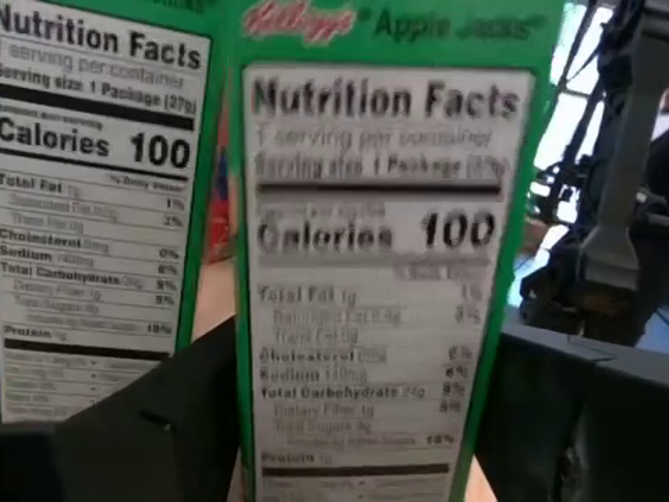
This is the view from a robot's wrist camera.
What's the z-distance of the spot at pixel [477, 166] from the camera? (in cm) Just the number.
6.8
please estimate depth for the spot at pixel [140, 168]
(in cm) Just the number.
8.9
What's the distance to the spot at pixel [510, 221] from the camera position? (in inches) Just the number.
2.8
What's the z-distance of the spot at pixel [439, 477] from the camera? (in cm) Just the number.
8.6
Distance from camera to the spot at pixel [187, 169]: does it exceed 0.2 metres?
Nope.
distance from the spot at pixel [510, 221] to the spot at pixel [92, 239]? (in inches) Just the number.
3.2
